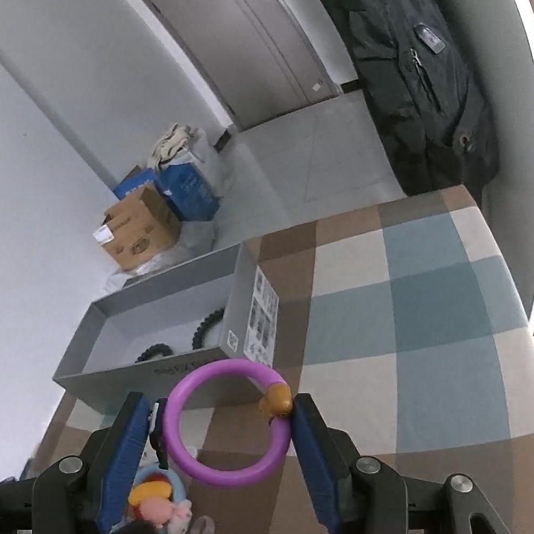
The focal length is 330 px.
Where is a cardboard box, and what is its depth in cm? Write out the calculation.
Position in the image: (138, 228)
Edge pixels: (106, 252), (169, 206)
Size in the image = √((169 - 106)² + (252 - 206)²) = 78 px
True size ≈ 29.7 cm
Depth = focal length · true size / size in the image = 330 · 29.7 / 78 = 125.7 cm
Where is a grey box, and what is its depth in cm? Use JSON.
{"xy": [163, 308], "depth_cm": 30.6}
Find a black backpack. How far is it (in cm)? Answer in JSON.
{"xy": [427, 107], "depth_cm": 27.8}
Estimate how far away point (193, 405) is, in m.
0.237
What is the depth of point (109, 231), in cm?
116.1
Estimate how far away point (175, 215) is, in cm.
135.3
